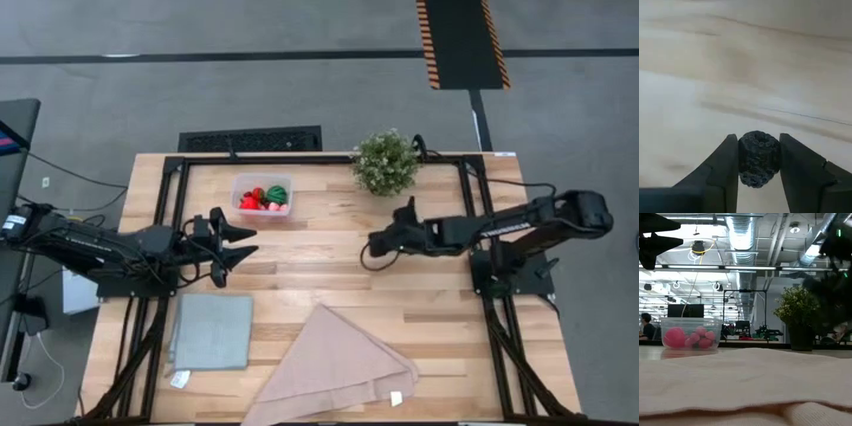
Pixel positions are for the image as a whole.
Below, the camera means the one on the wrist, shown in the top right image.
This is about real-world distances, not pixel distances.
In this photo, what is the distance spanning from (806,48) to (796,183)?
114 millimetres

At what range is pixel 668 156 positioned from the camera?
7.01 inches

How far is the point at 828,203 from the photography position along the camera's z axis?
0.187 ft

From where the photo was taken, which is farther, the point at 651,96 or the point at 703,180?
the point at 651,96

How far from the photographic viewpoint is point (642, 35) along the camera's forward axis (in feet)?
0.714

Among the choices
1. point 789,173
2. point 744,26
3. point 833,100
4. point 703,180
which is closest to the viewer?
point 703,180

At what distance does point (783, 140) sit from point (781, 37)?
0.102 metres

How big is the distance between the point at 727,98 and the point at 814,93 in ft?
0.218

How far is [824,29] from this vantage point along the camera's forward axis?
0.161 metres

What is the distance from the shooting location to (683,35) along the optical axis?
0.201 meters

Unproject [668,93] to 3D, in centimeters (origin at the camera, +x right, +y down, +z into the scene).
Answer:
(-7.1, -1.2, 19.2)

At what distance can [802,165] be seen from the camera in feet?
0.239

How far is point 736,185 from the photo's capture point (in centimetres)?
8.5

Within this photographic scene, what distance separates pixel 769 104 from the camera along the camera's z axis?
0.530 feet

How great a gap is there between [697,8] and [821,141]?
0.534 ft

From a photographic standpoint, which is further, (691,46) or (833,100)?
(691,46)

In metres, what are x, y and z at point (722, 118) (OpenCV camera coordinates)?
(-0.019, 0.009, 0.171)
